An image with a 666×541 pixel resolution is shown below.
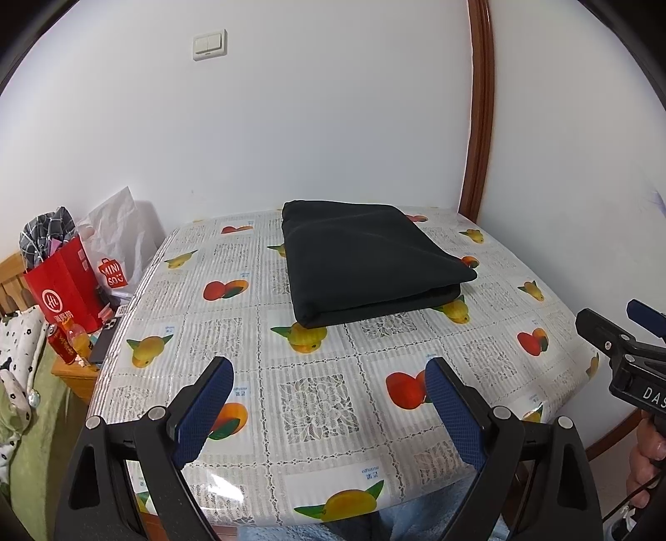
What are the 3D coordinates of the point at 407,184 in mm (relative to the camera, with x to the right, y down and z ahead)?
(227, -303, 684)

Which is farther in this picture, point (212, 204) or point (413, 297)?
point (212, 204)

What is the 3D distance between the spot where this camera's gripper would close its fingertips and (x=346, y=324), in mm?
208

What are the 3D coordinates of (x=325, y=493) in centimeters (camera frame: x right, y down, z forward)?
(-0.4, 17.7, 16.6)

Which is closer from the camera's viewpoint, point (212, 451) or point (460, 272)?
point (212, 451)

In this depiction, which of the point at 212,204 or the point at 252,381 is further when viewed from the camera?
the point at 212,204

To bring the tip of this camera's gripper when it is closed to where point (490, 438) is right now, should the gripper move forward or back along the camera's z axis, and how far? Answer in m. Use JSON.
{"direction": "back", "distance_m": 0.074}

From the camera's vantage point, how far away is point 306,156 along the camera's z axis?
0.592 meters

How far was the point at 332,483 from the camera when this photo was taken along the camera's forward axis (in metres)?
0.174

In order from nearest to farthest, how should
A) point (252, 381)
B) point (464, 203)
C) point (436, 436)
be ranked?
point (436, 436) < point (252, 381) < point (464, 203)

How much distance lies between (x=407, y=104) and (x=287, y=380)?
699 millimetres

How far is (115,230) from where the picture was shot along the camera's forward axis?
459 millimetres

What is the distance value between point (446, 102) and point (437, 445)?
805 mm

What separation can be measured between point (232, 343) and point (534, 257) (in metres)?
0.740

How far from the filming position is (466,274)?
0.343 metres

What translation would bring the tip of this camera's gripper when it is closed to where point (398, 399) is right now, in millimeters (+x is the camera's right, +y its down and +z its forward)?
(72, 84, 114)

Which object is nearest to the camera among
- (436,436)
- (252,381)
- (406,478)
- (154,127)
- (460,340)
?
(406,478)

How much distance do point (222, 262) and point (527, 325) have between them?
555mm

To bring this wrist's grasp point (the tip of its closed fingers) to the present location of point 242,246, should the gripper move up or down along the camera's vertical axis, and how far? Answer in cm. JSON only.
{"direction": "up", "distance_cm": 11.7}

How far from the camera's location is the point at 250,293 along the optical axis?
1.264 feet

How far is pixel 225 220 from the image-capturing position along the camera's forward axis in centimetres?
60.7

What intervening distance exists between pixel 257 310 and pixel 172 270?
0.740 feet

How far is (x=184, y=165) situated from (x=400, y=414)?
69.5 cm

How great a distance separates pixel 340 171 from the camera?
62.9 centimetres

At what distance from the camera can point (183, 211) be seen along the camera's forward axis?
59.2cm

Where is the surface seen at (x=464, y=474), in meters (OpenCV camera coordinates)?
(0.129, 0.180, 0.170)

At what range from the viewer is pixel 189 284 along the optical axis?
0.397m
